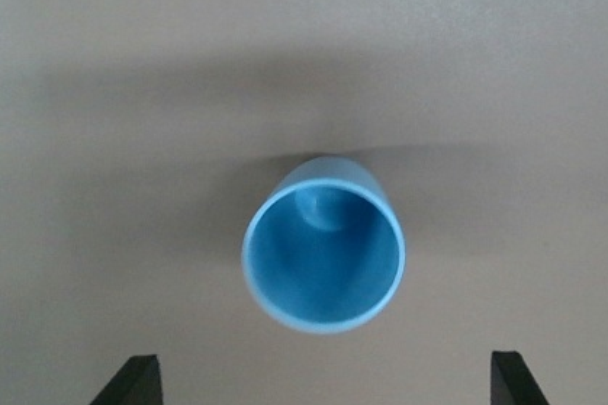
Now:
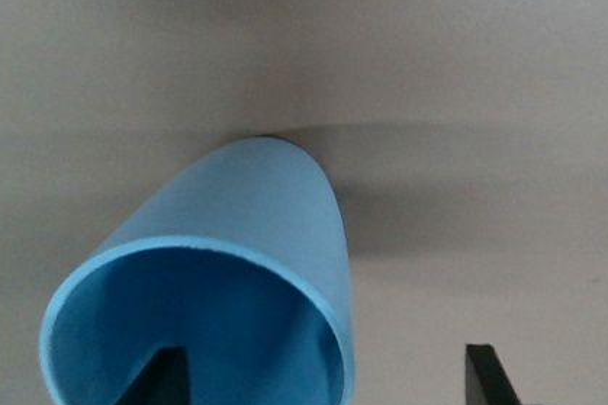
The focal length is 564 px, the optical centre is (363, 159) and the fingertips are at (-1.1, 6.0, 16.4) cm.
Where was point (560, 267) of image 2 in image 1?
[522, 236]
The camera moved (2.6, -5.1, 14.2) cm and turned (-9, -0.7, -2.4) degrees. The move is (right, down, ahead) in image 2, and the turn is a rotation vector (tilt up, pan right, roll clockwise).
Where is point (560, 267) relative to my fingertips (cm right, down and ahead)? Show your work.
In image 1: (522, 236)
Lens distortion: small
Without the rotation = (522, 236) rotated by (9, 0.7, 2.4) degrees = (526, 154)
Parallax in y = 154 − 267 = -113 px
Pixels from centre = 154 − 159 = -5 px
Depth = (focal length × move down − pixels from centre × move ahead) ÷ parallax = (564 × (-5.1) − (-5) × 14.2) ÷ (-113) = (-2876.4 − (-71)) ÷ (-113) = -2805.4 ÷ (-113) = 24.8 cm
Right of the camera = (x − centre x) × depth ÷ focal length = (560 − 363) × 24.8 ÷ 564 = 8.7 cm
Down from the camera = (y − centre y) × depth ÷ focal length = (267 − 159) × 24.8 ÷ 564 = 4.7 cm
Offset = (right, down, depth) − fingertips = (8.7, 4.7, 24.8) − (-1.1, 6.0, 16.4) = (9.8, -1.3, 8.4) cm
Would the fingertips close on that exact spot? no
